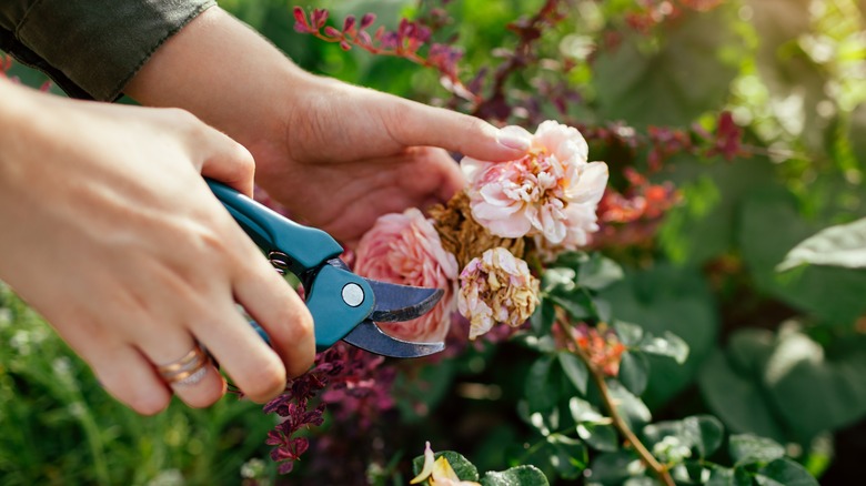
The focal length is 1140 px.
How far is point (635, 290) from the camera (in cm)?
90.5
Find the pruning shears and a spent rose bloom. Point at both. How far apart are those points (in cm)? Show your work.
Pruning shears: at (331, 281), depth: about 57.8 cm
Spent rose bloom: at (540, 189), depth: about 60.7 cm
Gap in the image plane: about 11.9 cm
Depth gap = 60.7 - 57.8 = 2.9 cm
Distance = sqrt(gap in the image plane^2 + depth gap^2) = sqrt(11.9^2 + 2.9^2) = 12.2 cm
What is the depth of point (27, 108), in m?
0.478
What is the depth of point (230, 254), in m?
0.498
